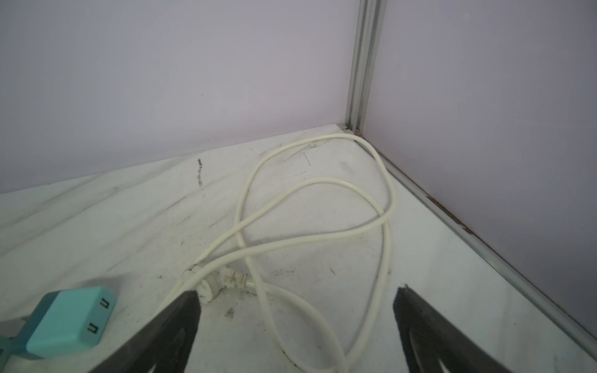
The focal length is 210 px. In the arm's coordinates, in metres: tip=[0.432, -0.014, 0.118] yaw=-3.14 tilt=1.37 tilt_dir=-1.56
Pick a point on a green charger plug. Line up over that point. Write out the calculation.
Green charger plug: pixel (63, 328)
Going straight down, the gripper lands at: (298, 367)
Error right in the image ≈ -0.180 m
Error up in the image ≈ 0.019 m
Image right, in the arm's axes = (cos(yaw), sin(yaw)) = (cos(-3.14), sin(-3.14)) = (-1.000, -0.002)
Image up, in the arm's axes = (-sin(yaw), cos(yaw)) = (0.002, -1.000)
Move = error right * image right + error up * image up = -0.180 * (-1.000, -0.002) + 0.019 * (0.002, -1.000) = (0.180, -0.019) m
Target = tip + move = (0.432, -0.014) + (0.180, -0.019) = (0.612, -0.033) m
Length of the move = sqrt(0.180^2 + (-0.019)^2) = 0.181 m
Lined up before moving (within 0.02 m)? 0.181 >= 0.02, so no
